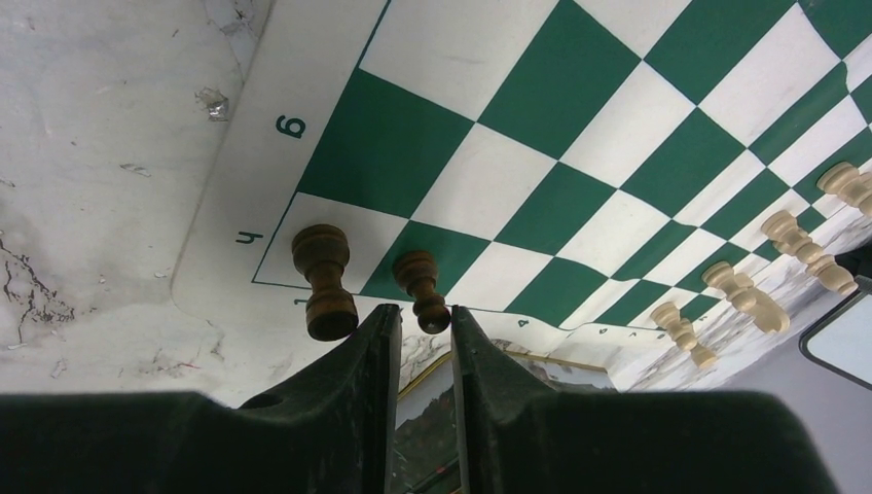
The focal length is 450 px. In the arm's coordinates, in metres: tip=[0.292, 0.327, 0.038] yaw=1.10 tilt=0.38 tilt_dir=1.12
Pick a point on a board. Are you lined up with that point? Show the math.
Board: at (571, 143)
Where the gripper would land: (422, 306)
Error right in the picture ≈ 0.057 m
Error up in the picture ≈ 0.040 m
Picture right, in the arm's axes = (cos(yaw), sin(yaw)) = (cos(1.10), sin(1.10)) = (0.454, 0.891)
Picture up, in the arm's axes = (-sin(yaw), cos(yaw)) = (-0.891, 0.454)
Move = error right * picture right + error up * picture up = 0.057 * (0.454, 0.891) + 0.040 * (-0.891, 0.454) = (-0.010, 0.069) m
Target = tip + move = (0.292, 0.327) + (-0.010, 0.069) = (0.282, 0.396) m
Distance to move = sqrt((-0.010)^2 + 0.069^2) = 0.070 m
Lined up (within 0.02 m)? 0.070 >= 0.02, so no
